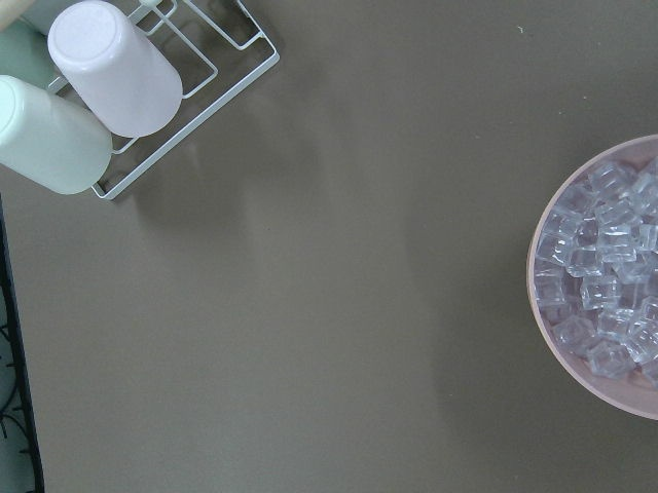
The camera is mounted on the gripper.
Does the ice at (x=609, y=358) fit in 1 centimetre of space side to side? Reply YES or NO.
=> NO
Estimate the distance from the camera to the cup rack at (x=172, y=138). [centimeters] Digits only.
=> 47.0
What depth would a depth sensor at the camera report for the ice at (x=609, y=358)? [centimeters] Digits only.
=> 37.2
